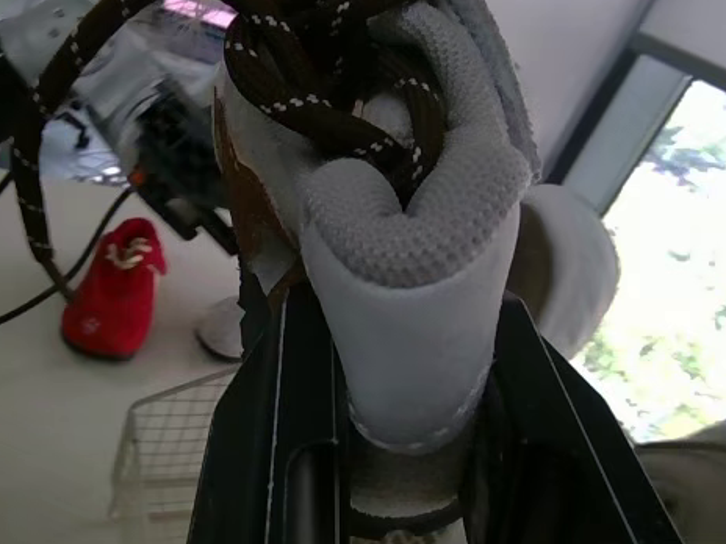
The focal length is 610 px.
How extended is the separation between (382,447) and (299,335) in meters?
0.016

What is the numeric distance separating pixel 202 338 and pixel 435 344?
54.0cm

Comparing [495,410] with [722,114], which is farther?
[722,114]

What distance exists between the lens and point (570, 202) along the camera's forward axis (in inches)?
13.37

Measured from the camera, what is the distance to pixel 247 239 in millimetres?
97

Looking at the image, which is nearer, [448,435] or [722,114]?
[448,435]

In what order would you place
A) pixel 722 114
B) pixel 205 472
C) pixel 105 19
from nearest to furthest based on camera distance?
pixel 205 472
pixel 105 19
pixel 722 114

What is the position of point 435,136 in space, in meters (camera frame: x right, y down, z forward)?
(0.008, -0.015, 0.067)

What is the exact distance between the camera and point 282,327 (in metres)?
0.071

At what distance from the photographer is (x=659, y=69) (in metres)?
1.112

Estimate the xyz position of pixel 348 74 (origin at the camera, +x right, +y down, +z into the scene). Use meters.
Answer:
(-0.002, -0.025, 0.077)

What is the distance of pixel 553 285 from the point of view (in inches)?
12.48

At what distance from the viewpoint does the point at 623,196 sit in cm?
124.2

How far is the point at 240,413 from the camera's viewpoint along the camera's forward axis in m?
0.061

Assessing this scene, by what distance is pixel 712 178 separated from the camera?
1.104 metres

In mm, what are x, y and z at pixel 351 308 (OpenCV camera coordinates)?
(-1, 4, 61)

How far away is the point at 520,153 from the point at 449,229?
0.014m

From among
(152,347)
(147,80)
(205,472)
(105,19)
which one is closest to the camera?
(205,472)

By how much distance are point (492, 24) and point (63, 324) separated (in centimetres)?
52.5

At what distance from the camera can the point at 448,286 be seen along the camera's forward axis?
0.190 feet

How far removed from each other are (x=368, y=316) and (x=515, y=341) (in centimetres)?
2.1

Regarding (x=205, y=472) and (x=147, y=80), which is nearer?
(x=205, y=472)

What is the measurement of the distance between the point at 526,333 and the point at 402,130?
28 millimetres
